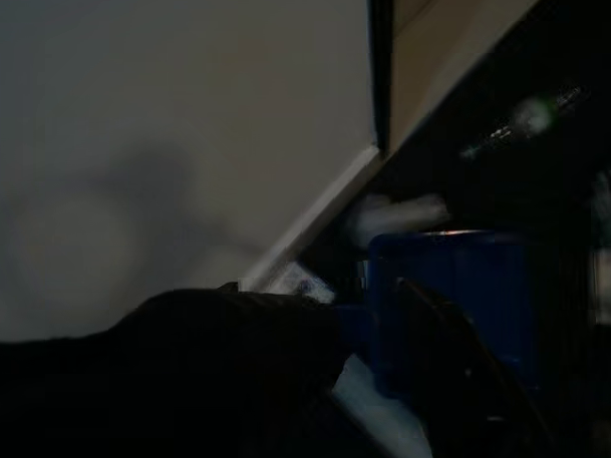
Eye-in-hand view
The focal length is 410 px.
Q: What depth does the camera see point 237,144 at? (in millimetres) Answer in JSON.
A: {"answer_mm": 344}
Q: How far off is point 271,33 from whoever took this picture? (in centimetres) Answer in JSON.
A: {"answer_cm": 28.0}
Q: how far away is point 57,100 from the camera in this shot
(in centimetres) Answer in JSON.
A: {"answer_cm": 20.0}
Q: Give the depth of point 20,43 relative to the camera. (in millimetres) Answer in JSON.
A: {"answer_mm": 170}
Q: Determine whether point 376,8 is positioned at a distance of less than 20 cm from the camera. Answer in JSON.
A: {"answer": false}
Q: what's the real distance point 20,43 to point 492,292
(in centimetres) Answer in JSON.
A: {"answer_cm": 60.9}
